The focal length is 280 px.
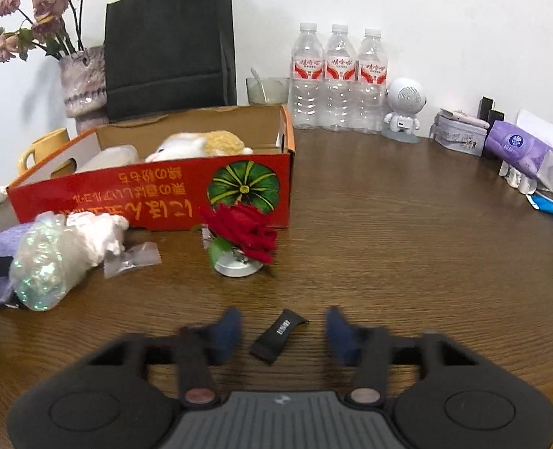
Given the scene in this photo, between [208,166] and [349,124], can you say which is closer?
[208,166]

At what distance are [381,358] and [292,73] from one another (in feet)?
1.750

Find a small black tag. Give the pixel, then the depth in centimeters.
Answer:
[279, 335], 14.9 centimeters

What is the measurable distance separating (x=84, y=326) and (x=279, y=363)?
0.140m

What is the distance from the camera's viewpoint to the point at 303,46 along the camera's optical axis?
0.457 meters

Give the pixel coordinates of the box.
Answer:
(162,197)

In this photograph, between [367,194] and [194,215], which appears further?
[367,194]

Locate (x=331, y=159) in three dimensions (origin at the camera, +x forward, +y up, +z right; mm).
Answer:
(400, 96, 79)

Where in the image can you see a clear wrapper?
[132,260]

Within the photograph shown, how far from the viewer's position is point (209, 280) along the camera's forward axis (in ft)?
0.648

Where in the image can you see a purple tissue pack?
(522, 152)

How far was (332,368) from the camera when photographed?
0.138 meters

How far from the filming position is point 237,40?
49.3 centimetres

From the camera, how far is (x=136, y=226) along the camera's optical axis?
0.801 feet

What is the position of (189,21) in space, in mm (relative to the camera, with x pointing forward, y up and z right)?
(380, 358, -153)

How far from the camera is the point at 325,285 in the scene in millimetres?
193

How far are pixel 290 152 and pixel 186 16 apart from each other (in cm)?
39.0

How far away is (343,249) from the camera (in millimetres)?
226

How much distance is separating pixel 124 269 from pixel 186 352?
16.3 centimetres

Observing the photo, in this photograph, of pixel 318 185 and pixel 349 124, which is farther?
pixel 349 124

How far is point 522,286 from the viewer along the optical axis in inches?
6.93
